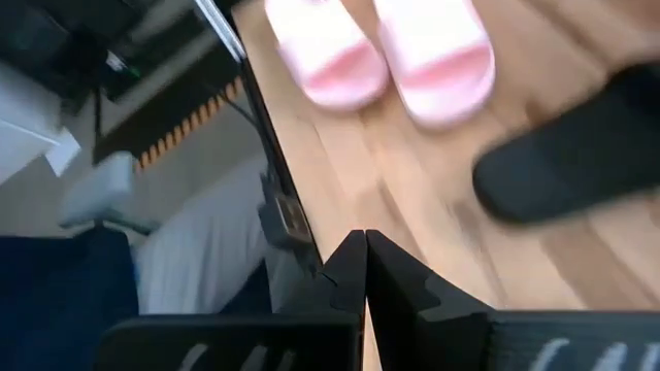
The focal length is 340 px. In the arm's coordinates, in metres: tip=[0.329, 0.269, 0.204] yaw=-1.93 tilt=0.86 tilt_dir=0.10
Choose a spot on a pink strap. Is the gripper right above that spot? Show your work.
Pink strap: pixel (429, 34)
Going straight down, the gripper lands at: (462, 292)
Gap right in the picture ≈ 0.009 m, after correcting for the viewing angle (in raw pixels, the point is left of the landing spot)
Gap up in the picture ≈ 0.233 m
Picture right, in the arm's axes = (cos(yaw), sin(yaw)) = (cos(-1.93), sin(-1.93)) = (-0.352, -0.936)
Picture up, in the arm's axes = (-sin(yaw), cos(yaw)) = (0.936, -0.352)
Move = gap right · picture right + gap up · picture up = 0.009 · (-0.352, -0.936) + 0.233 · (0.936, -0.352) = (0.215, -0.090) m
Target = tip + move = (0.329, 0.269) + (0.215, -0.090) = (0.544, 0.179) m
Length of the move = √(0.215² + (-0.090)²) = 0.233 m
Lined up (within 0.02 m)? 0.233 ≥ 0.02, so no
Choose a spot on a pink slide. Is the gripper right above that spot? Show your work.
Pink slide: pixel (333, 60)
Going straight down, the gripper lands at: (462, 292)
Gap right in the picture ≈ -0.099 m
Gap up in the picture ≈ 0.252 m
Picture right, in the arm's axes = (cos(yaw), sin(yaw)) = (cos(-1.93), sin(-1.93)) = (-0.352, -0.936)
Picture up, in the arm's axes = (-sin(yaw), cos(yaw)) = (0.936, -0.352)
Move = gap right · picture right + gap up · picture up = -0.099 · (-0.352, -0.936) + 0.252 · (0.936, -0.352) = (0.271, 0.004) m
Target = tip + move = (0.329, 0.269) + (0.271, 0.004) = (0.600, 0.273) m
Length of the move = √(0.271² + 0.004²) = 0.271 m
Lined up (within 0.02 m)? 0.271 ≥ 0.02, so no
